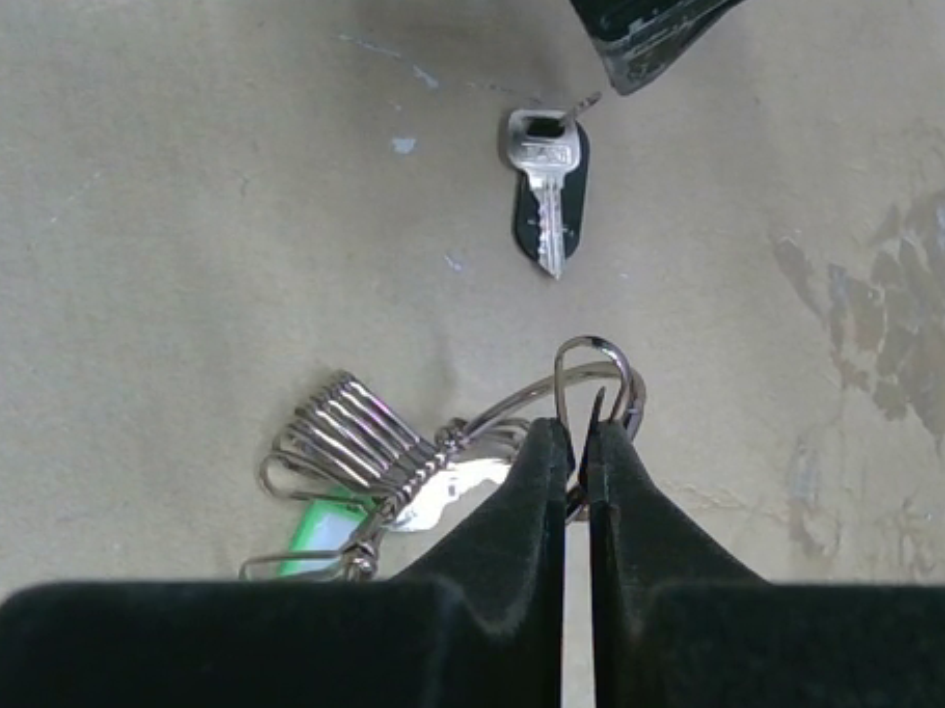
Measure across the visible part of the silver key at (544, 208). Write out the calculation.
Physical size ~ 5.0 cm
Opposite edges: (544, 111), (544, 266)
Size in the image = 266 - 111 = 155 px
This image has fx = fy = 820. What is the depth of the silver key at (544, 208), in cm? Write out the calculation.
Distance from the camera = focal length * physical size / size in the image = 820 * 5.0 / 155 = 26.5 cm
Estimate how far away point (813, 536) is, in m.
0.30
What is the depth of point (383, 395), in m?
0.23
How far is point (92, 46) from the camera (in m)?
0.20
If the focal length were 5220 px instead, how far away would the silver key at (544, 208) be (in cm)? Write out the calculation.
Distance from the camera = focal length * physical size / size in the image = 5220 * 5.0 / 155 = 168.4 cm
